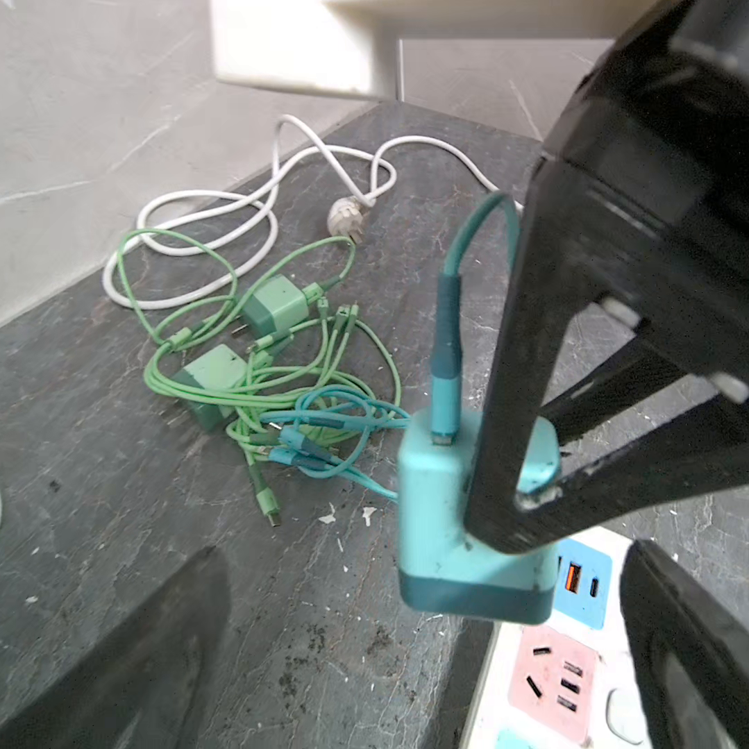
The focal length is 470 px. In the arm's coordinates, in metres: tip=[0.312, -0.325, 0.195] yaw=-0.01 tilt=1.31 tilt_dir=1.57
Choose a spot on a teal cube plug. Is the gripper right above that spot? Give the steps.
Teal cube plug: at (457, 578)
Going straight down, the gripper lands at: (440, 746)
Gap right in the image: about 0.008 m
Gap up in the image: about 0.009 m
Image right, in the arm's axes = (cos(yaw), sin(yaw)) = (cos(-0.01), sin(-0.01)) = (1.000, -0.010)
Image up, in the arm's axes = (-sin(yaw), cos(yaw)) = (0.010, 1.000)
Move = gap right * image right + gap up * image up = 0.008 * (1.000, -0.010) + 0.009 * (0.010, 1.000) = (0.008, 0.009) m
Goal = tip + move = (0.312, -0.325) + (0.008, 0.009) = (0.320, -0.316) m
Length of the move = sqrt(0.008^2 + 0.009^2) = 0.012 m
Lined up (within 0.02 m)? 0.012 < 0.02, so yes
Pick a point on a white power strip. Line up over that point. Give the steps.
White power strip: at (600, 688)
Going straight down, the gripper lands at: (440, 746)
Gap right in the image: about 0.071 m
Gap up in the image: about 0.013 m
Image right, in the arm's axes = (cos(yaw), sin(yaw)) = (cos(-0.01), sin(-0.01)) = (1.000, -0.010)
Image up, in the arm's axes = (-sin(yaw), cos(yaw)) = (0.010, 1.000)
Move = gap right * image right + gap up * image up = 0.071 * (1.000, -0.010) + 0.013 * (0.010, 1.000) = (0.071, 0.012) m
Goal = tip + move = (0.312, -0.325) + (0.071, 0.012) = (0.383, -0.313) m
Length of the move = sqrt(0.071^2 + 0.012^2) = 0.072 m
Lined up already (within 0.02 m)? 0.072 >= 0.02, so no
